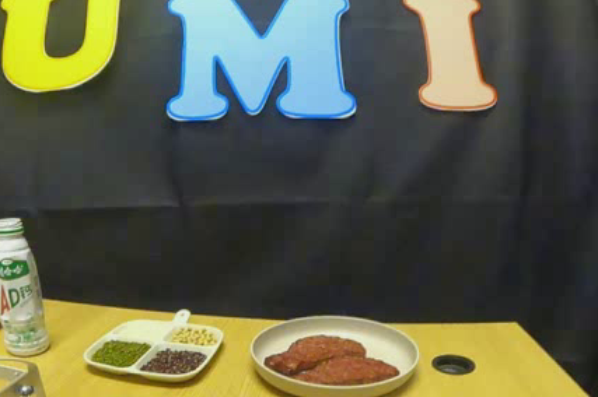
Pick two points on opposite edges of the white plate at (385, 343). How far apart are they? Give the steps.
True size ≈ 19.7 cm
Opposite edges: (252, 359), (419, 359)
Size in the image = 419 - 252 = 167 px
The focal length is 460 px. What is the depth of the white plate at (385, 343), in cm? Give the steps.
Distance = focal length * true size / size in the image = 460 * 19.7 / 167 = 54.3 cm
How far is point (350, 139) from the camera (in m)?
0.803
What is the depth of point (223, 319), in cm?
69.6
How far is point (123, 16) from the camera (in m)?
0.770
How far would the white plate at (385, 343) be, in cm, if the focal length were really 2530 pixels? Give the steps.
Distance = focal length * true size / size in the image = 2530 * 19.7 / 167 = 298.4 cm
